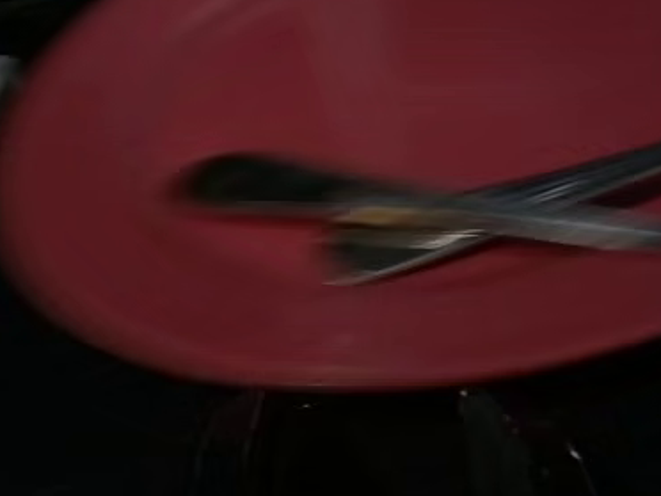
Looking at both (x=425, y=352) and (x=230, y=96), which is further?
(x=230, y=96)

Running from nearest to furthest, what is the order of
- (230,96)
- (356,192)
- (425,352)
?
(425,352) → (356,192) → (230,96)

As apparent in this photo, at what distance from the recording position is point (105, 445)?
5.25 inches

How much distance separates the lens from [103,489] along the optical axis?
0.126m

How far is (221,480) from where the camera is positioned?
3.04 inches

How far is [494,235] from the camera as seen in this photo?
0.434 ft

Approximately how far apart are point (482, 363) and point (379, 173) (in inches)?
2.61

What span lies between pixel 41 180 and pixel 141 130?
0.109ft

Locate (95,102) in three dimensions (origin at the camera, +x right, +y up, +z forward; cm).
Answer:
(-6.3, 3.9, 19.5)

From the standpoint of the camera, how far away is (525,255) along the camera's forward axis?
0.129m

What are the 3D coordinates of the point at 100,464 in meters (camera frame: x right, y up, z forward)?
(-0.043, -0.040, 0.131)

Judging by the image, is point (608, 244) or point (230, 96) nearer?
point (608, 244)

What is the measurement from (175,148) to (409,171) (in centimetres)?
6.5

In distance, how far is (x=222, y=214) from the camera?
0.521 feet

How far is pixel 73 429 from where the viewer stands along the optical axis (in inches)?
5.43

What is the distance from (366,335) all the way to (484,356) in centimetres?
2.0

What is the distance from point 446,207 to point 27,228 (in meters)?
0.090

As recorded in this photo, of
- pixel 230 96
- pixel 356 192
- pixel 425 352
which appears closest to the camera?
pixel 425 352

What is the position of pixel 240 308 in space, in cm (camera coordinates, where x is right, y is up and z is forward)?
(-1.6, -1.1, 12.8)

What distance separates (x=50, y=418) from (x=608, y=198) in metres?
0.114

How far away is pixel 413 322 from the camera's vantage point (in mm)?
117

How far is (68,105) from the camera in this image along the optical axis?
19.2 cm

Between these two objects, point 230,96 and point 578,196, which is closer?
point 578,196
